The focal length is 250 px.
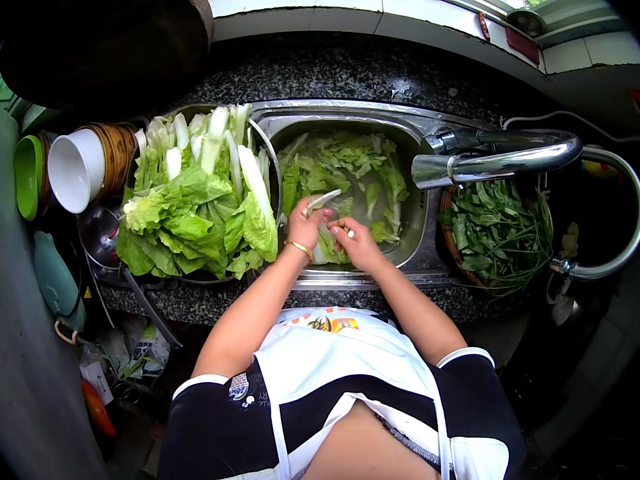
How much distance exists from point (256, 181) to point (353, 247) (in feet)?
0.666

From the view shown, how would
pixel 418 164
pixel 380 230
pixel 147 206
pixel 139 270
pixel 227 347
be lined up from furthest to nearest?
1. pixel 380 230
2. pixel 139 270
3. pixel 227 347
4. pixel 147 206
5. pixel 418 164

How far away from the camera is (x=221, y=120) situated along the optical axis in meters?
0.313

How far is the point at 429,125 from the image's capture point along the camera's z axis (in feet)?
1.316

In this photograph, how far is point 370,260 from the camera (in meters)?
0.427

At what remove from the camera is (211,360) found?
289 millimetres

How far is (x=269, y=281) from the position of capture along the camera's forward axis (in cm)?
39.0

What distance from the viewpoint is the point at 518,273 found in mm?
416

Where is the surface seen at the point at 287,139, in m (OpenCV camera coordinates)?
(-0.072, -0.221, 0.510)

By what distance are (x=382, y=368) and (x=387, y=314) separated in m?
0.331

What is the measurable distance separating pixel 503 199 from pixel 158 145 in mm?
637

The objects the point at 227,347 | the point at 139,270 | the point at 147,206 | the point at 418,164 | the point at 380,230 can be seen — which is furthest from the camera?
the point at 380,230

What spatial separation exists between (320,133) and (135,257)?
44.7 cm

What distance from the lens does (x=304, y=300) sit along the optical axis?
1.652ft

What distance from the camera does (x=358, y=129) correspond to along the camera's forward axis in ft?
1.652

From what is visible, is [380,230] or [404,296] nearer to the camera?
[404,296]

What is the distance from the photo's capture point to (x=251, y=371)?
0.216 meters

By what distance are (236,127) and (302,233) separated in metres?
0.207

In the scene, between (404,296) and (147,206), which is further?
(404,296)

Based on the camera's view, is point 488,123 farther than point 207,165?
Yes

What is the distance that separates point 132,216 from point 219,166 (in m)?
0.146

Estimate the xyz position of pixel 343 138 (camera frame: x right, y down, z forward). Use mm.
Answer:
(51, -223, 506)

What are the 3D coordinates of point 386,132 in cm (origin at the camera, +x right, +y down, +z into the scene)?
(14.6, -24.1, 50.0)
